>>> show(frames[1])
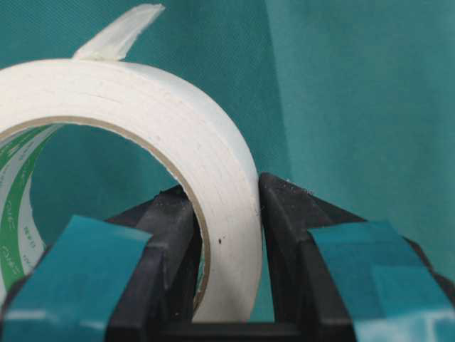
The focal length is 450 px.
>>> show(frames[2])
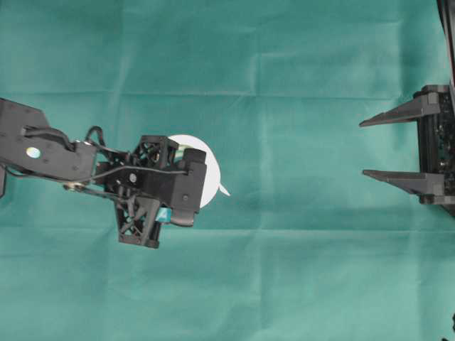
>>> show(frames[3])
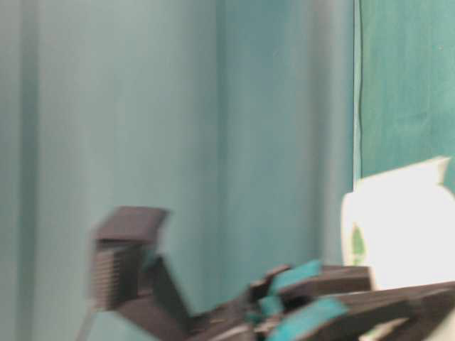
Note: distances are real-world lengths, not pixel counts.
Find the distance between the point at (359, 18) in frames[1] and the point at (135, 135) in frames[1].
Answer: 14.9 cm.
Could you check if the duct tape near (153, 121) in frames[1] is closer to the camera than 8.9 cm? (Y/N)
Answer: N.
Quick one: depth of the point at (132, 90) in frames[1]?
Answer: 11.5 cm.
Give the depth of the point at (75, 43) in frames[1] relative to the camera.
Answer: 21.8 cm.
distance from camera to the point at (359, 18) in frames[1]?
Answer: 21.8 cm.
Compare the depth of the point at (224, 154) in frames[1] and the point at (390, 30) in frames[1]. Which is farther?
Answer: The point at (390, 30) in frames[1].
